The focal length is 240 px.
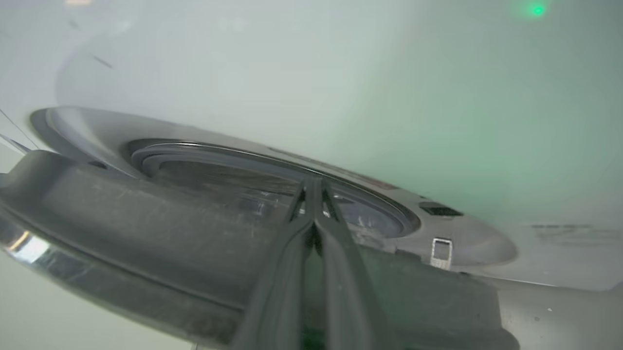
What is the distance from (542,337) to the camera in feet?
1.316
